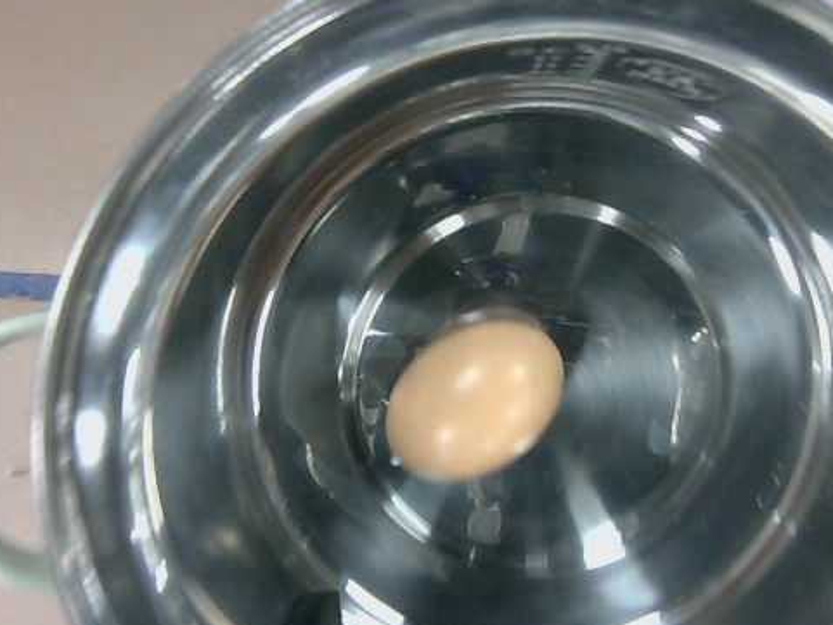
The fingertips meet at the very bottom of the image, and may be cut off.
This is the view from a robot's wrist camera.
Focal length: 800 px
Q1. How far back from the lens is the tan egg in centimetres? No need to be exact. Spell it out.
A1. twenty-three centimetres

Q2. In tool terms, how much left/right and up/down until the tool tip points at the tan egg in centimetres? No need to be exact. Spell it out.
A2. left: three centimetres, then up: two centimetres

